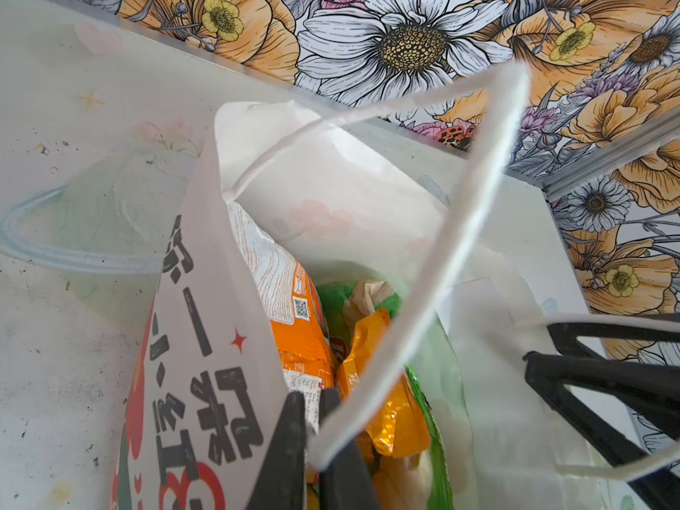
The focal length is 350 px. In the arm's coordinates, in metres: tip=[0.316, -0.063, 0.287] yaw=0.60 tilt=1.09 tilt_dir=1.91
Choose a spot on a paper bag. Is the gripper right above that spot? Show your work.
Paper bag: at (205, 323)
Where the gripper would land: (311, 415)
Offset right in the picture: about -0.026 m
Offset up in the picture: about 0.027 m
Picture right, in the arm's axes = (cos(yaw), sin(yaw)) = (cos(0.60), sin(0.60)) = (0.825, 0.565)
Picture up, in the arm's axes = (-sin(yaw), cos(yaw)) = (-0.565, 0.825)
Move = offset right * picture right + offset up * picture up = -0.026 * (0.825, 0.565) + 0.027 * (-0.565, 0.825) = (-0.037, 0.008) m
Target = tip + move = (0.316, -0.063) + (-0.037, 0.008) = (0.279, -0.055) m
Distance to move = sqrt((-0.037)^2 + 0.008^2) = 0.038 m
Lined up (within 0.02 m)? 0.038 >= 0.02, so no
